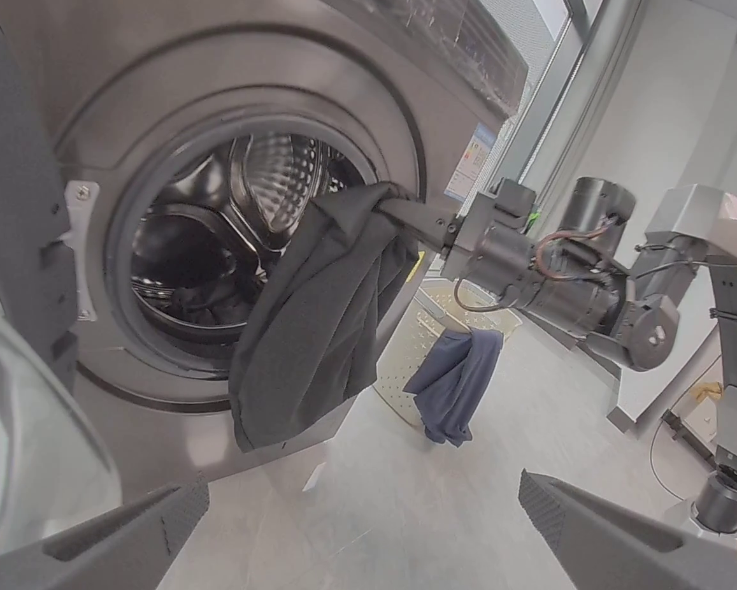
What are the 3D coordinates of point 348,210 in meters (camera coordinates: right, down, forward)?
(-0.015, -0.066, 0.256)

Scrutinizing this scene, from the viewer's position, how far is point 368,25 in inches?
9.66

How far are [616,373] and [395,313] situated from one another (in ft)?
8.309

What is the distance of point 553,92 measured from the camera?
168.8cm

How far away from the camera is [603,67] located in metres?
1.528

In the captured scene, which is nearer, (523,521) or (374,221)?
(374,221)

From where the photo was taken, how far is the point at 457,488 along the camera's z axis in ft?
2.465

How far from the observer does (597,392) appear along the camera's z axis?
1791 millimetres

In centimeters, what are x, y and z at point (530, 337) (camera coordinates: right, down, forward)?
(112.3, 28.3, 213.9)

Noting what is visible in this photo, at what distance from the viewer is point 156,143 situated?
212 millimetres

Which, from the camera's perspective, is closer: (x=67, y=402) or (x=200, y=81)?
(x=67, y=402)

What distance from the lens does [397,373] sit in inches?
35.58

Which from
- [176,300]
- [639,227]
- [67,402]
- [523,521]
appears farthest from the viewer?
[639,227]

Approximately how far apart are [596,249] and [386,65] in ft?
0.829

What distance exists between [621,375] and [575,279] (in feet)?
8.070

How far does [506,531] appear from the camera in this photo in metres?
0.677

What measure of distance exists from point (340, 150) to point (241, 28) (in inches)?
5.78

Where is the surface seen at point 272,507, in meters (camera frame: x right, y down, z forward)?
(-0.175, 0.391, 0.523)

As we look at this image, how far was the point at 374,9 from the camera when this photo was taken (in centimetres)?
23.7

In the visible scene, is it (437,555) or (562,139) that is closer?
(437,555)

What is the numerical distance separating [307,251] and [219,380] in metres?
0.249

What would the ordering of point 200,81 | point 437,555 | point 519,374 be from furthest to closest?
point 519,374
point 437,555
point 200,81

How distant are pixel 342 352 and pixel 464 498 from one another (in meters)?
0.672
